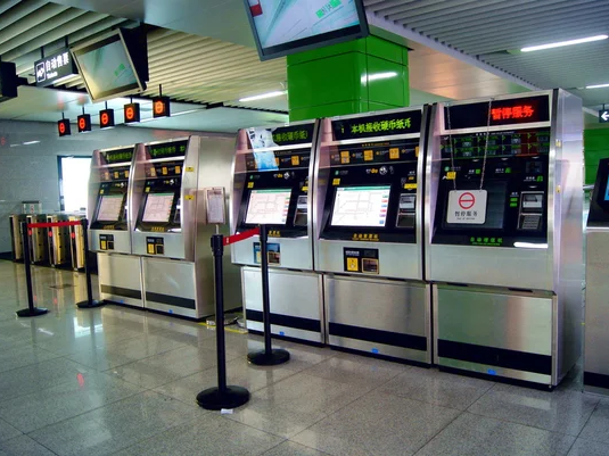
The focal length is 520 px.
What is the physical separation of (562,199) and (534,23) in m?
4.32

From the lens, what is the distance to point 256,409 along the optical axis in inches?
134

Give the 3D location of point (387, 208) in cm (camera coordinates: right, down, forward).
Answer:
(67, -16, 421)

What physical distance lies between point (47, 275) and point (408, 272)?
26.0ft

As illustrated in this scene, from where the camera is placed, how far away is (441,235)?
3872mm

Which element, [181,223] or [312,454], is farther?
[181,223]

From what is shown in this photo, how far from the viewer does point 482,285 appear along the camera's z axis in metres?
3.74

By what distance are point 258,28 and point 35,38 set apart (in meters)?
4.63

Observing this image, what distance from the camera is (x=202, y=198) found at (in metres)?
5.84

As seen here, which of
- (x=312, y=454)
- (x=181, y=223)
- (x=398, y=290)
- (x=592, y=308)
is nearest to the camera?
(x=312, y=454)

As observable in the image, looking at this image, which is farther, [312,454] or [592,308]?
[592,308]

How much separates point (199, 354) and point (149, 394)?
900mm

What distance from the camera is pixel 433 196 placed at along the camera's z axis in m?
3.88

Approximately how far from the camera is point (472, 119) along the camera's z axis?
3842 millimetres

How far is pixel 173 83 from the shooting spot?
10084 millimetres

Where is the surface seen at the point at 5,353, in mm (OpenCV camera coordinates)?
(-2775, 1161, 4928)

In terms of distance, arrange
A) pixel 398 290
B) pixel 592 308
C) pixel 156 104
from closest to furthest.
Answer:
1. pixel 592 308
2. pixel 398 290
3. pixel 156 104

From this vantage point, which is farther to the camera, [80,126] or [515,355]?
[80,126]

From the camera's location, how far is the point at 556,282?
3.40 meters

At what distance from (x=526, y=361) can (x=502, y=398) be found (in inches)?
13.1

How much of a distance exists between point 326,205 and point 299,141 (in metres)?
0.67

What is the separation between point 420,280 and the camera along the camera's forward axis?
4.01m

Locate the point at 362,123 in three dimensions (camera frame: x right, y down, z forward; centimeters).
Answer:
(49, -89, 443)
